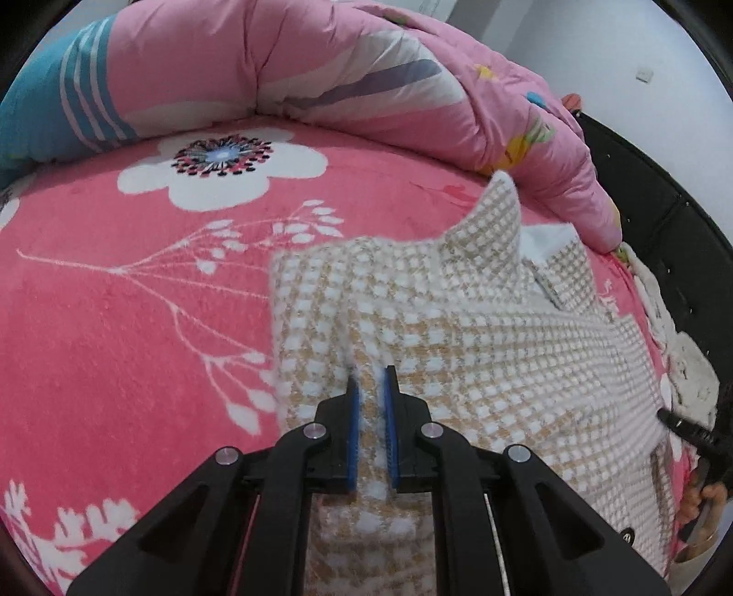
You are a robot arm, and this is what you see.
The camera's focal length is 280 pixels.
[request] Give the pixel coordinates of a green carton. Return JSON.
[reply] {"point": null}
